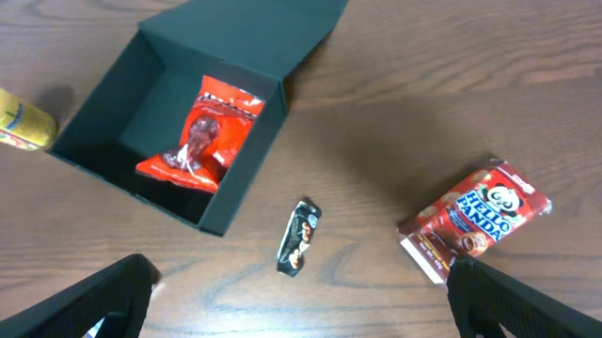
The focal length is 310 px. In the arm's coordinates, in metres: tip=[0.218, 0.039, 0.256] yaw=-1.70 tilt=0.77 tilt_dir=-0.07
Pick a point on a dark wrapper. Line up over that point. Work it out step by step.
Dark wrapper: at (306, 214)
Spot straight below the gripper: (313, 276)
Offset right in the picture ≈ -0.007 m
Offset up in the picture ≈ 0.068 m
Picture right, in the arm's axes = (cos(yaw), sin(yaw)) = (cos(-1.70), sin(-1.70)) = (-0.129, -0.992)
Picture up, in the arm's axes = (-sin(yaw), cos(yaw)) = (0.992, -0.129)
Move = offset right × picture right + offset up × picture up = -0.007 × (-0.129, -0.992) + 0.068 × (0.992, -0.129) = (0.068, -0.002) m
New position = tip + move = (0.218, 0.039) + (0.068, -0.002) = (0.286, 0.037) m
Distance to move = √(0.068² + (-0.002)²) = 0.068 m
Lined up before the move (within 0.02 m)? 0.068 ≥ 0.02, so no
